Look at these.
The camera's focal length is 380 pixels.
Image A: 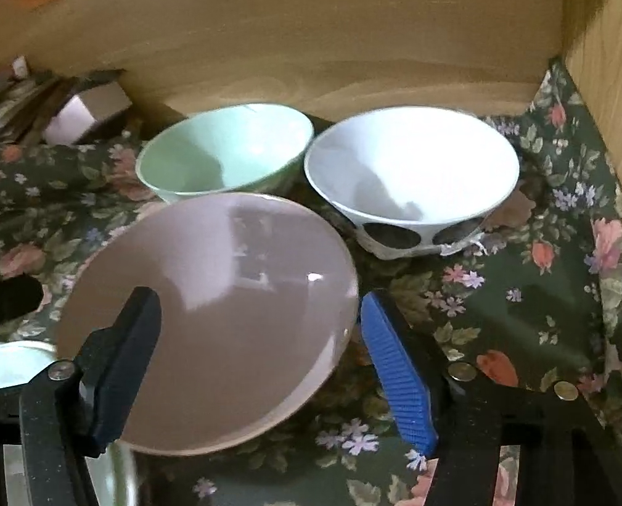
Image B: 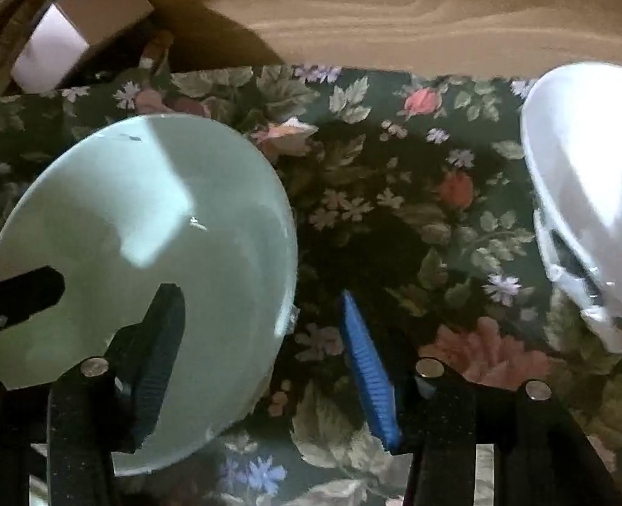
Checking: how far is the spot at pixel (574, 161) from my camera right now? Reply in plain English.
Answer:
The spot at pixel (574, 161) sits 150 mm from the camera.
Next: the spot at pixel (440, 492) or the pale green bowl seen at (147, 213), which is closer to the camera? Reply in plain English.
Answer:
From the camera's viewpoint, the closer of the spot at pixel (440, 492) and the pale green bowl seen at (147, 213) is the spot at pixel (440, 492).
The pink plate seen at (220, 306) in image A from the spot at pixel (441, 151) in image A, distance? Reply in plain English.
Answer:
In the real scene, the pink plate seen at (220, 306) in image A and the spot at pixel (441, 151) in image A are separated by 201 mm, point to point.
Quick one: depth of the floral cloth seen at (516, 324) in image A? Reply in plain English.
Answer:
The picture puts the floral cloth seen at (516, 324) in image A at a depth of 201 mm.
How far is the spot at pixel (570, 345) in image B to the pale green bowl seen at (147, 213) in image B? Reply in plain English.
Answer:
The direct distance between the spot at pixel (570, 345) in image B and the pale green bowl seen at (147, 213) in image B works out to 202 mm.
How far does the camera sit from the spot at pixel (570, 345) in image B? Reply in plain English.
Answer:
Looking through the camera, the spot at pixel (570, 345) in image B is about 128 mm away.
